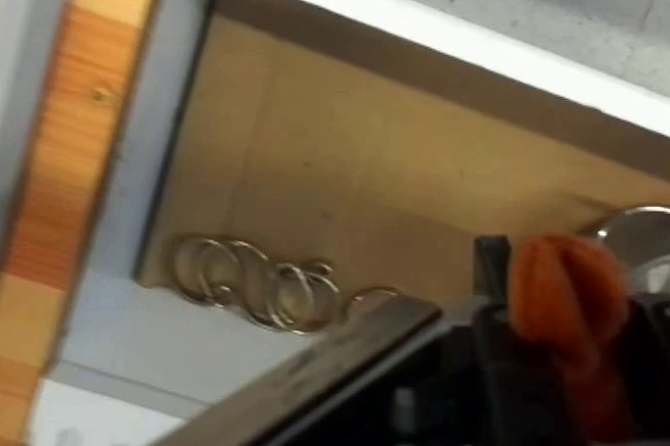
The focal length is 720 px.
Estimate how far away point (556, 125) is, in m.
0.31
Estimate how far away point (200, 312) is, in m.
0.32
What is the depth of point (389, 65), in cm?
30.1
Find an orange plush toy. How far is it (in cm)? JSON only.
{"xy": [567, 298], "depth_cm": 12.6}
